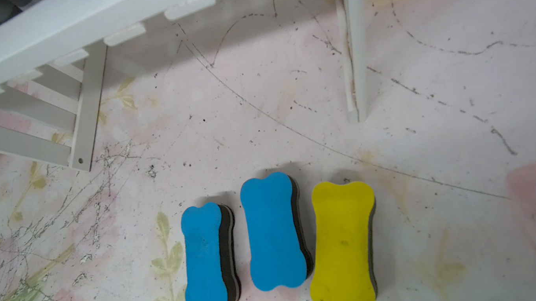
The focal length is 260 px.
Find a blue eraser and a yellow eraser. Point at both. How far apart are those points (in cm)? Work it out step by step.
Blue eraser: at (280, 257), depth: about 17.1 cm
Yellow eraser: at (343, 285), depth: about 15.2 cm
Gap in the image plane: about 3.5 cm
Depth gap = 17.1 - 15.2 = 1.9 cm
Distance = sqrt(gap in the image plane^2 + depth gap^2) = sqrt(3.5^2 + 1.9^2) = 4.0 cm
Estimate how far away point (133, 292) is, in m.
0.236
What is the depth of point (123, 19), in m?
0.093
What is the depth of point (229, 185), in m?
0.220
